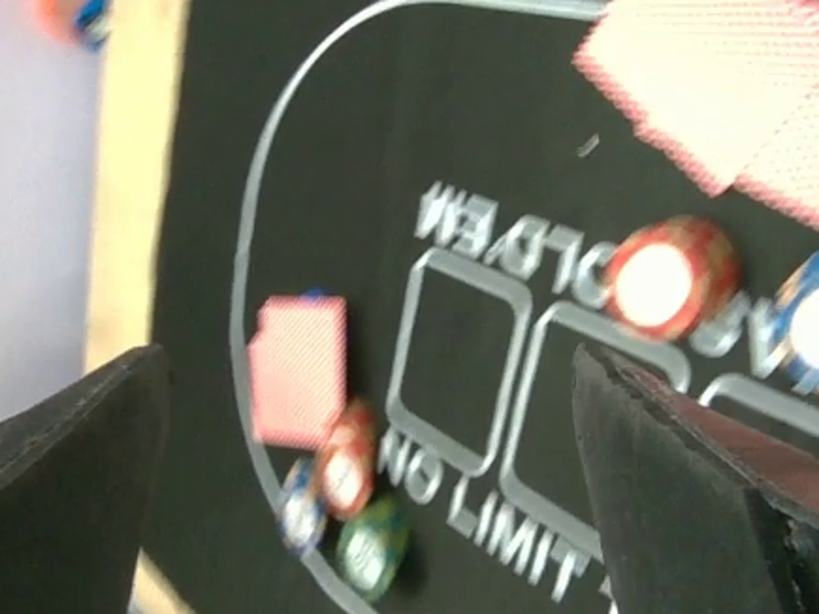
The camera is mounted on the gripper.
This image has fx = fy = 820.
**Question:** width of the red chip seen at 673,275 in m? Answer in JSON.
**Answer:** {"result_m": 0.05}

**Question:** So how far away from us is the red chip seen at 673,275 in this picture in m? Answer in JSON.
**Answer:** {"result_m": 0.30}

